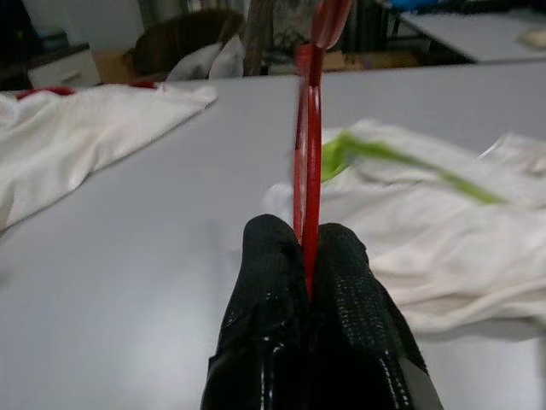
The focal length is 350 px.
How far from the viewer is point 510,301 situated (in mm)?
155

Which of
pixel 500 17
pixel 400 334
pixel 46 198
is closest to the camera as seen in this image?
pixel 400 334

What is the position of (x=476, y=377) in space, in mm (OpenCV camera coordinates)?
(84, 74, 144)

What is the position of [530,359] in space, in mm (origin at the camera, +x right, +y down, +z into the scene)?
(109, 68, 148)

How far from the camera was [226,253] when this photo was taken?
223 mm

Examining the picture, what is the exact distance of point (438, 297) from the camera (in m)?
0.162

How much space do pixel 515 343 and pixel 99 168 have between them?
0.362 metres

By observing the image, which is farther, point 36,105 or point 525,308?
point 36,105

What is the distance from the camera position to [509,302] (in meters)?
0.155

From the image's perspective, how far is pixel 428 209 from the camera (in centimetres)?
19.0

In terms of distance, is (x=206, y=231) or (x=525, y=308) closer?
(x=525, y=308)

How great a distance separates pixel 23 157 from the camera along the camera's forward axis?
39.3 cm

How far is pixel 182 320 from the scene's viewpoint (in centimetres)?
18.4

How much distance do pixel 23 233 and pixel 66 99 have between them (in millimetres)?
263

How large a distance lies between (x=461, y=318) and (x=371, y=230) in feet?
0.196

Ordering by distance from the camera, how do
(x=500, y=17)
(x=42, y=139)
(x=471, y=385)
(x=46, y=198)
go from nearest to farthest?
(x=471, y=385), (x=46, y=198), (x=42, y=139), (x=500, y=17)

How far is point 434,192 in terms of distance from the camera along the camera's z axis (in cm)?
19.5

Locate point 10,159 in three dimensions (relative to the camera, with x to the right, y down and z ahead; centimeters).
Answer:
(-30.4, -4.8, 39.0)

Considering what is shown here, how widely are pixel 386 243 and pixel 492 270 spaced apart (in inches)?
1.96

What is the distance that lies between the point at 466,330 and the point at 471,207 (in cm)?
6.6

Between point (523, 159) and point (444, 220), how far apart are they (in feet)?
0.504

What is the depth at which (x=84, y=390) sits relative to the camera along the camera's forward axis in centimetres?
15.6
